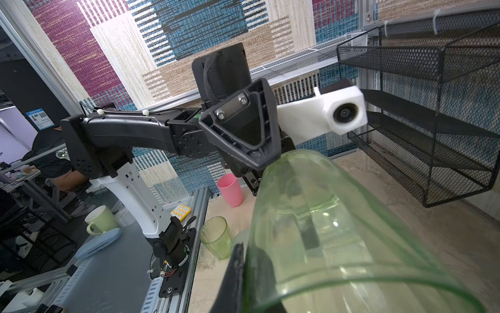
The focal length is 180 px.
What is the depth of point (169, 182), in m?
0.824
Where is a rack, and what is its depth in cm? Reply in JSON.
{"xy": [443, 77], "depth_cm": 25.3}
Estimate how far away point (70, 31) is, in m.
0.542
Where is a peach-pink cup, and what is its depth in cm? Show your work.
Pixel: (228, 184)
Endpoints: (223, 175), (239, 204)
Size in pixels = sqrt((239 - 223)^2 + (204 - 175)^2) = 33 px
Actual size ≈ 11.9 cm
Depth = focal length * actual size / size in pixels = 180 * 11.9 / 33 = 64.9 cm
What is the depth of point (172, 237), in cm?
50.4
